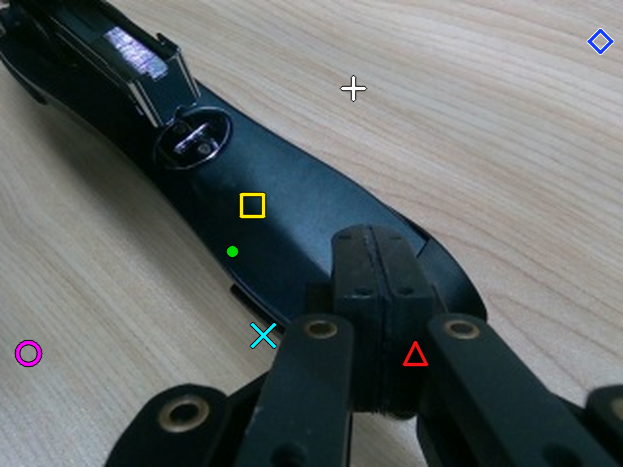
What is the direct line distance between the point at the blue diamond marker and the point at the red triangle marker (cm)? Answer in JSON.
{"result_cm": 17.3}

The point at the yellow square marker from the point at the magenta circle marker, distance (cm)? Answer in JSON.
{"result_cm": 8.2}

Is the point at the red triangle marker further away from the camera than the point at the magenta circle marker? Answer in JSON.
{"result": false}

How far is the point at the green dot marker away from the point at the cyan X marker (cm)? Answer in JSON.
{"result_cm": 2.7}

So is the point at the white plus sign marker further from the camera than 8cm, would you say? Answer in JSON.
{"result": true}

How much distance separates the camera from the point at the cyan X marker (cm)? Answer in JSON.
{"result_cm": 12.6}

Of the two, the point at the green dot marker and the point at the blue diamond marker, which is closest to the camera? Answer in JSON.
{"result": "point at the green dot marker"}

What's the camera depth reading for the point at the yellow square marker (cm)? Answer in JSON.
{"result_cm": 13.2}

